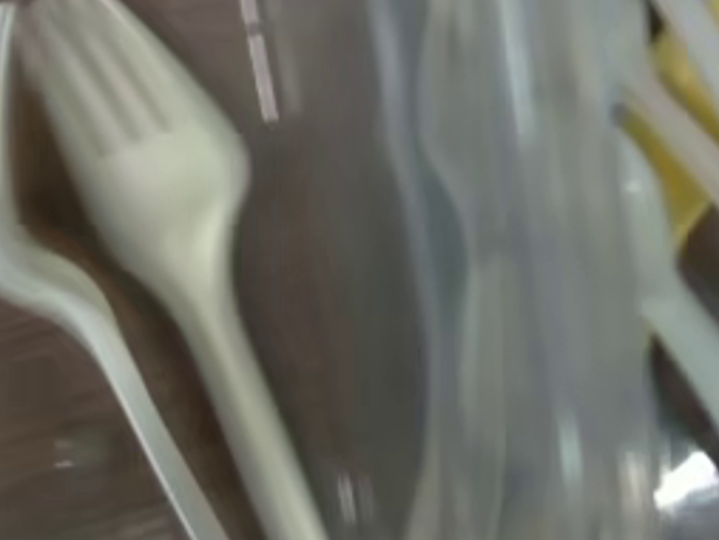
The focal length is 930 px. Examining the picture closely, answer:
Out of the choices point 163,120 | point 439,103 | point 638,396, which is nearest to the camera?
point 163,120

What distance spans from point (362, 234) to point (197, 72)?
50 mm

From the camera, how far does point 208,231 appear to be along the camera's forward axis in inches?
7.45

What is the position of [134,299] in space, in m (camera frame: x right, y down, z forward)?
(-0.048, 0.006, 0.194)

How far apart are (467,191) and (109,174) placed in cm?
7.9

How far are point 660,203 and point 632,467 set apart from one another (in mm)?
71

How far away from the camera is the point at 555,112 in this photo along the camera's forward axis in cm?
20.8

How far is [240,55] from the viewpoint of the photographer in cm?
19.2

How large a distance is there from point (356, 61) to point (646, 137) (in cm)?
6.7

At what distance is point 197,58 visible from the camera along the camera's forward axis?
0.19m

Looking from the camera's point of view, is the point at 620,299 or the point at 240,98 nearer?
the point at 240,98

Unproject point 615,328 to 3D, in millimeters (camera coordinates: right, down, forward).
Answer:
(61, 14, 224)

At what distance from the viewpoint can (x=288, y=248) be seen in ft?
0.67

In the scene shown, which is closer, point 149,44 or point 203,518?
point 149,44

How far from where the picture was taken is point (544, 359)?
223 mm

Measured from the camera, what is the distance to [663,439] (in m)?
0.24

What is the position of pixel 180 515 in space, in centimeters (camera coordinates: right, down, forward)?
(-4.1, 5.6, 20.6)

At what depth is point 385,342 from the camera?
21.3 cm

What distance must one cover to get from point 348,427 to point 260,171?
0.207ft

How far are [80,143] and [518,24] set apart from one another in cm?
9.7

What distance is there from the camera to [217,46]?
0.623 ft

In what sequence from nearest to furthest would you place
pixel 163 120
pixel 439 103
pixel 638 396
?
1. pixel 163 120
2. pixel 439 103
3. pixel 638 396

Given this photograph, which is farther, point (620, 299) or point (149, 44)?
point (620, 299)
